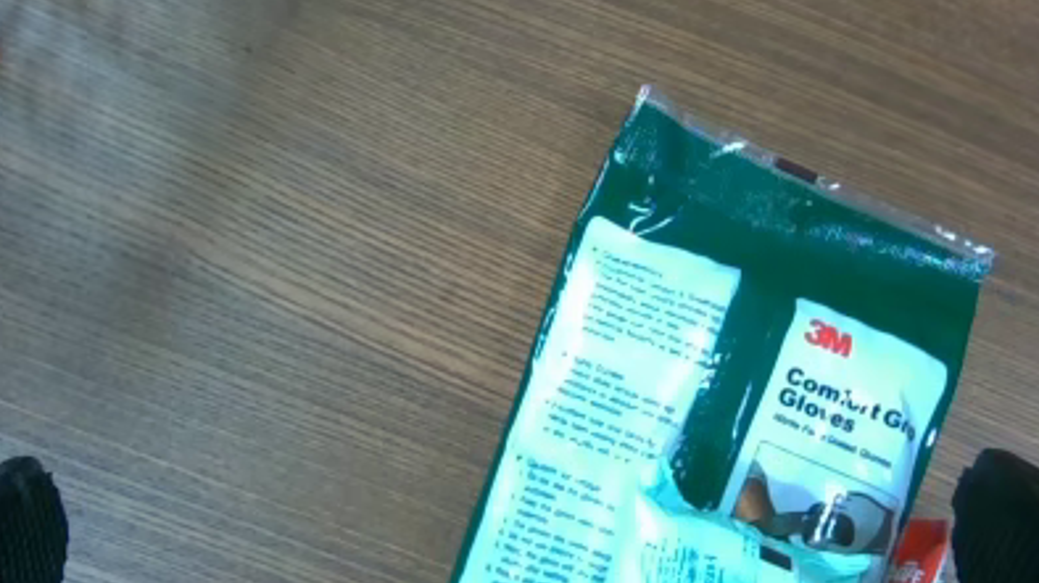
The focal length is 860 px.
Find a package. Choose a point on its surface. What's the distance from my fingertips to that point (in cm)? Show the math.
Where the fingertips would meet: at (503, 506), depth ≈ 9.5 cm
Package: at (752, 344), depth ≈ 26.9 cm
Ahead = object depth - fingertip depth = 26.9 - 9.5 = 17.4 cm
Right of the fingertips ≈ 7.7 cm
Down from the fingertips ≈ 1.1 cm
Distance = √(ahead² + right² + down²) = √(17.4² + 7.7² + 1.1²) = 19.1 cm
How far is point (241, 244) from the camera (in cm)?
27.6
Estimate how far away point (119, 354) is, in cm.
26.7
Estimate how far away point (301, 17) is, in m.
0.291
